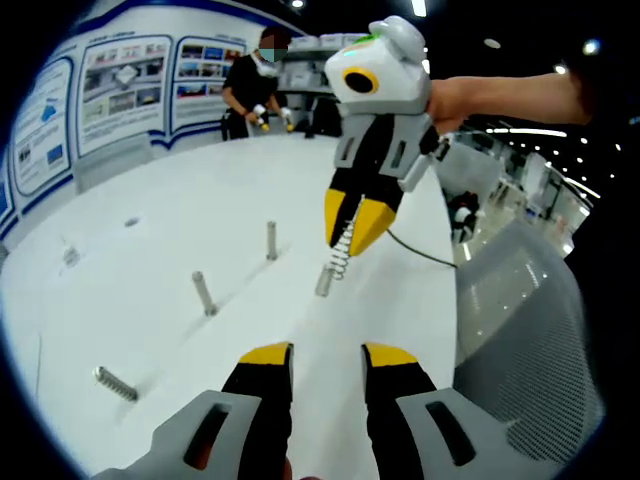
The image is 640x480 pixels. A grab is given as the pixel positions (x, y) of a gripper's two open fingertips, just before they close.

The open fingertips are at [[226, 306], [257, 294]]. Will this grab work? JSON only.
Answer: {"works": false, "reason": "misses"}

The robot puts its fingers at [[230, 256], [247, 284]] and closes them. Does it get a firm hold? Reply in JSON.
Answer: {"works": false, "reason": "misses"}

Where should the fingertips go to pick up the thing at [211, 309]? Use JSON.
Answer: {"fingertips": [[193, 291], [215, 301]]}

